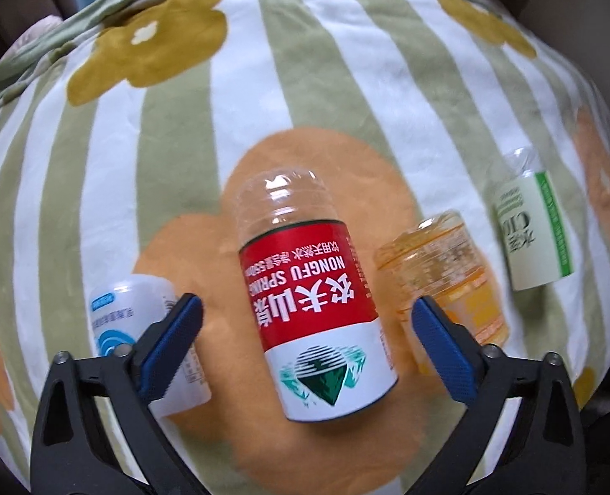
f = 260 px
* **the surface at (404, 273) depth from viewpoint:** 12.7 centimetres
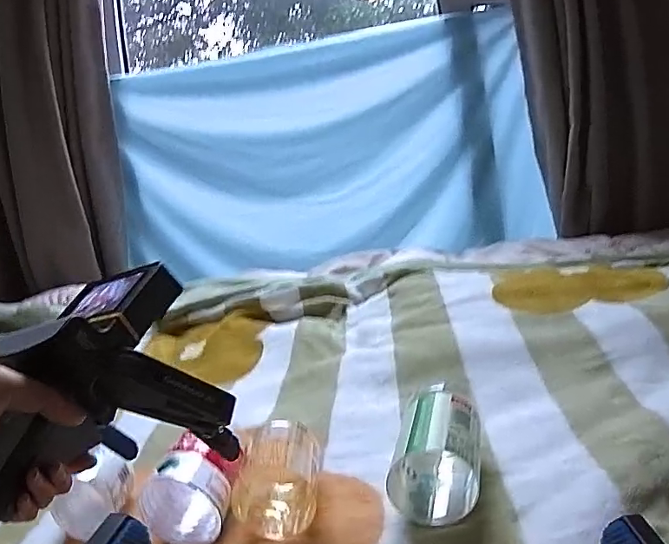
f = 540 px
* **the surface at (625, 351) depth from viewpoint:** 49.2 centimetres
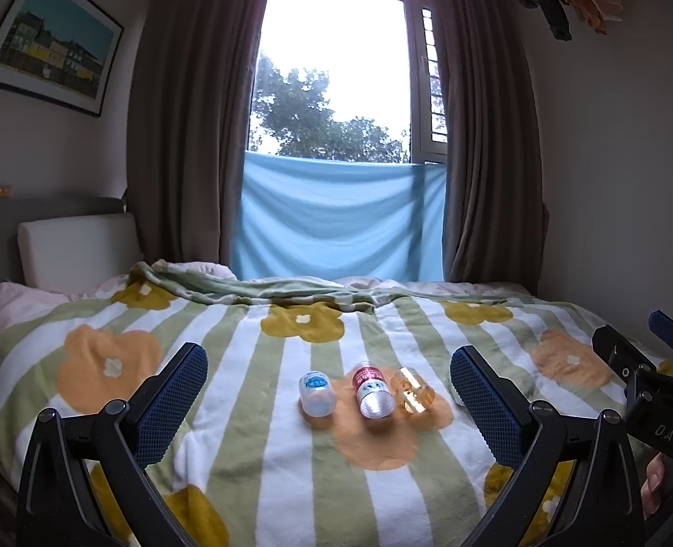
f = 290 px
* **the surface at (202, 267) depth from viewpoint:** 109.2 centimetres
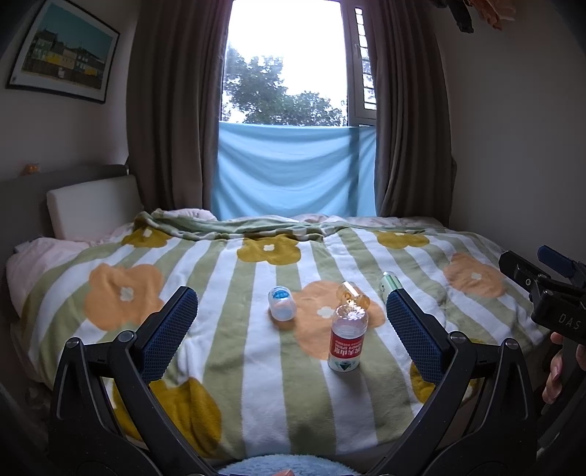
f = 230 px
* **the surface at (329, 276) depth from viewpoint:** 73.8 centimetres
